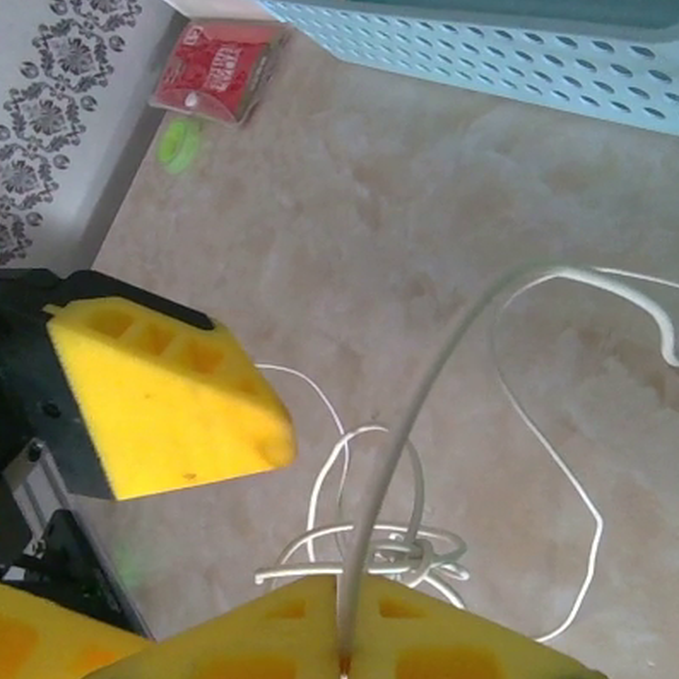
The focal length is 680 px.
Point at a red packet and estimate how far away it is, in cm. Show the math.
Location: (218, 69)
Edge pixels: (200, 116), (236, 21)
Apparent size = √((236 − 200)² + (116 − 21)²) = 102 px
Real size ≈ 8.1 cm
Depth = focal length × real size / apparent size = 680 × 8.1 / 102 = 54.0 cm
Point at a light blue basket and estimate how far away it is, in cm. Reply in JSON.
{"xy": [628, 33], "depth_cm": 20.2}
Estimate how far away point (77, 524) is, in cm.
50.8
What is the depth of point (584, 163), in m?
0.294
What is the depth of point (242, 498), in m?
0.389
